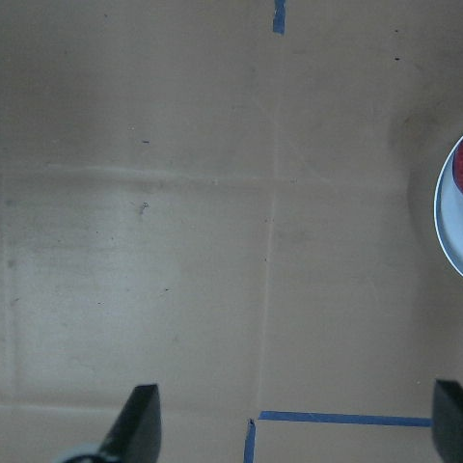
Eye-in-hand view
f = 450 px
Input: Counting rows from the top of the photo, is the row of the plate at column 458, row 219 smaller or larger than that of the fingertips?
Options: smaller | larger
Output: smaller
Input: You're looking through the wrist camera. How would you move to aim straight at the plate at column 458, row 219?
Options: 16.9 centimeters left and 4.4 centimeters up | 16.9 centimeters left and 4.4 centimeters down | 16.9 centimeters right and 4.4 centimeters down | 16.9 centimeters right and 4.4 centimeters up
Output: 16.9 centimeters right and 4.4 centimeters up
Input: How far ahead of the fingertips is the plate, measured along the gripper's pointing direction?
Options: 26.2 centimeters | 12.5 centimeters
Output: 26.2 centimeters
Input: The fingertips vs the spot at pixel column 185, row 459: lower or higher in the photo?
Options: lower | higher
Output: higher
